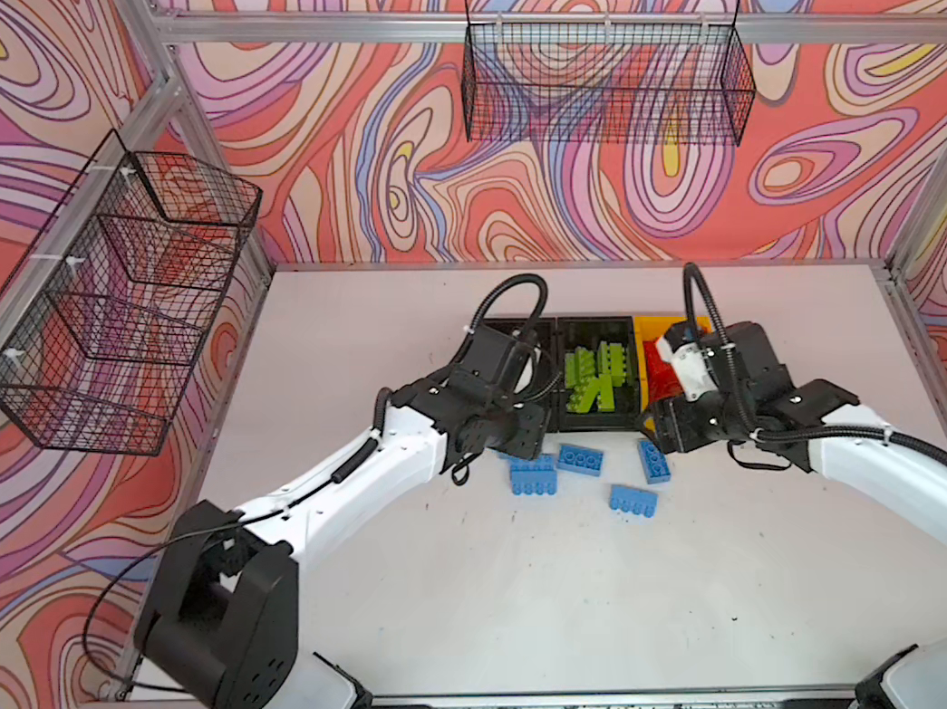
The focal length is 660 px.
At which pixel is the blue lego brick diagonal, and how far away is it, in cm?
(626, 497), 92.0 cm
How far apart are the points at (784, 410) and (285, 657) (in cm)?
46.0
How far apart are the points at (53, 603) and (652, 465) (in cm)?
73.9
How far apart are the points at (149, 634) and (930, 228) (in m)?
1.271
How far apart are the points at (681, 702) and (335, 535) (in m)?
0.505
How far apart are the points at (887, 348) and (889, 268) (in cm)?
21.3
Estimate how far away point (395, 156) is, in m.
1.108
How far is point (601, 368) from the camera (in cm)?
106.5
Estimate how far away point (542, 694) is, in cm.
78.9
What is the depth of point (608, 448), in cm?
100.4
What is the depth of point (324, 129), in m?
1.067
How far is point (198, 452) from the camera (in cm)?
103.9
